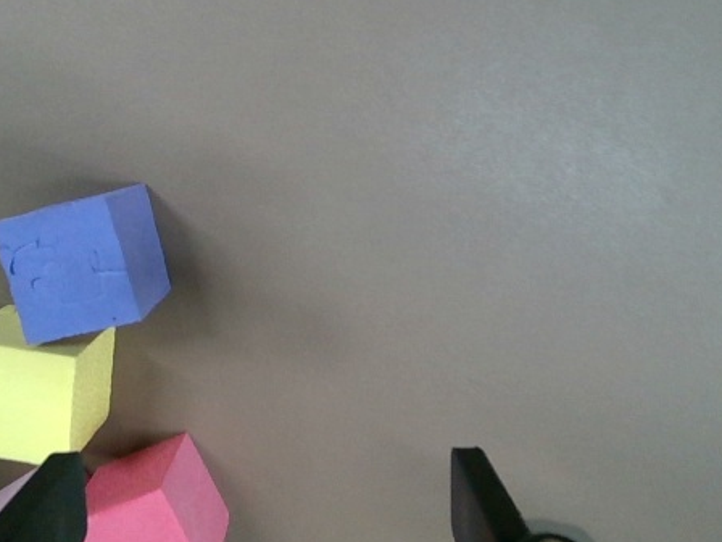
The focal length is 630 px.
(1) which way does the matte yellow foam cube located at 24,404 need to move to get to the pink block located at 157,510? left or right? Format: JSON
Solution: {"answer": "right"}
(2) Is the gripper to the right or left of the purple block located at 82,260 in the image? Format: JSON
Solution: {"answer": "right"}
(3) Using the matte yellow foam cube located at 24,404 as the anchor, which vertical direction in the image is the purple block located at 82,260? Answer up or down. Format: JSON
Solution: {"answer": "up"}
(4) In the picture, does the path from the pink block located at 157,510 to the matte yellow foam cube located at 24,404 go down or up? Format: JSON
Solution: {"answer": "up"}
